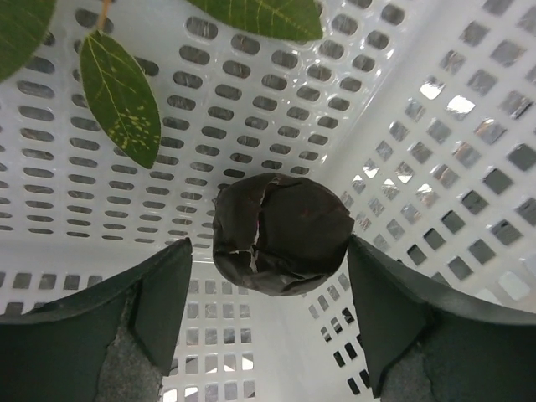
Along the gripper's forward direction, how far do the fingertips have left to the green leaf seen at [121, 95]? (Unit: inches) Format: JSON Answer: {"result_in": 0.8}
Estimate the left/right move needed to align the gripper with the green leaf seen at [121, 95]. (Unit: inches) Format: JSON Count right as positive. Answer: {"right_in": -2.0}
